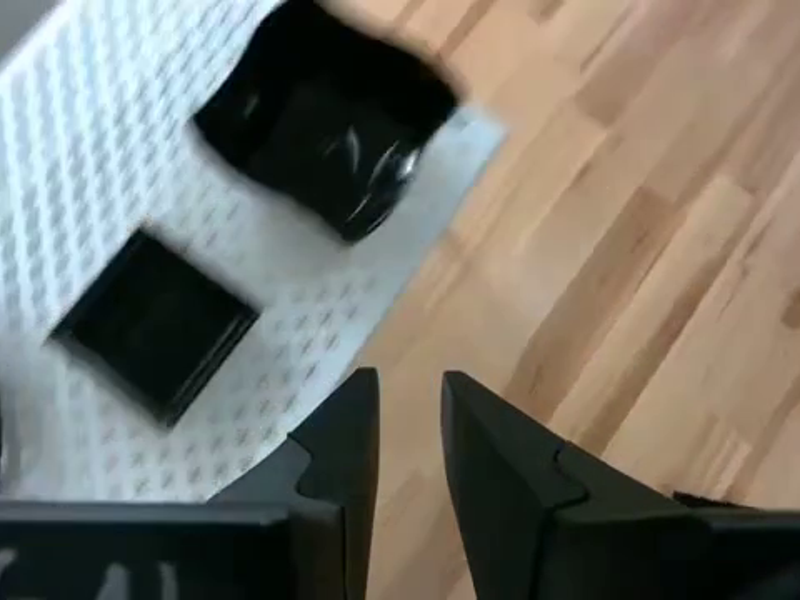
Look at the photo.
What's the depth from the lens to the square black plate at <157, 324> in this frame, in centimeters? 22.2 centimeters
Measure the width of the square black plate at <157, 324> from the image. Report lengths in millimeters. 61 millimeters
